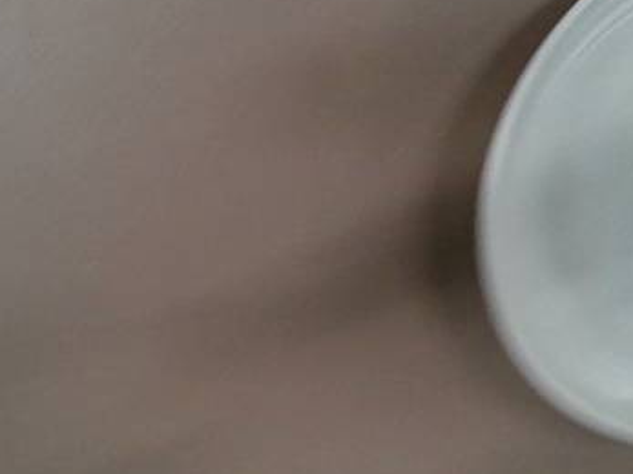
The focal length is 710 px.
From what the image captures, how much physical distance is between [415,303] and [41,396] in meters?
0.158

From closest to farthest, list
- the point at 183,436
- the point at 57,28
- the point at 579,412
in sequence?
1. the point at 57,28
2. the point at 579,412
3. the point at 183,436

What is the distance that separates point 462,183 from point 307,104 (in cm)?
6.5

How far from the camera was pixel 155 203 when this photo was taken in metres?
0.265

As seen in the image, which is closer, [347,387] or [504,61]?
[504,61]

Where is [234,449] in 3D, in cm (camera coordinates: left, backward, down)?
(3.5, -29.7, 9.1)

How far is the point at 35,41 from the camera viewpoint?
24.7 centimetres

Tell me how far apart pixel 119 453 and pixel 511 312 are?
0.172 meters

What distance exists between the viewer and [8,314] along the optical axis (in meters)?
0.275

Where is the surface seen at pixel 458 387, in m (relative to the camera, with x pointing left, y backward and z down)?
(-0.059, -0.293, 0.063)

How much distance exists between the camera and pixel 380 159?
0.264m

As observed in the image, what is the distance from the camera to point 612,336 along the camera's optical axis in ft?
0.923

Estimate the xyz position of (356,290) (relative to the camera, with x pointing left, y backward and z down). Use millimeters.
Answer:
(-16, -279, 21)

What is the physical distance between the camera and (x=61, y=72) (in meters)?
0.251

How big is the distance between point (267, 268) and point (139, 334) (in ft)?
0.191

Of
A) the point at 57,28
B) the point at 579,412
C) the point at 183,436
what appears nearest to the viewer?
the point at 57,28

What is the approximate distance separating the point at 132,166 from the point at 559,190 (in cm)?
15.8

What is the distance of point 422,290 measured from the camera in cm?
28.0

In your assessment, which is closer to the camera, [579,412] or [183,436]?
[579,412]

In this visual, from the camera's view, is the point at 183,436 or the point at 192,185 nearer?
the point at 192,185

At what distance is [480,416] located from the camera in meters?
0.297

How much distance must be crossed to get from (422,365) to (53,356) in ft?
0.492

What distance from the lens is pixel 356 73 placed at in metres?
0.255
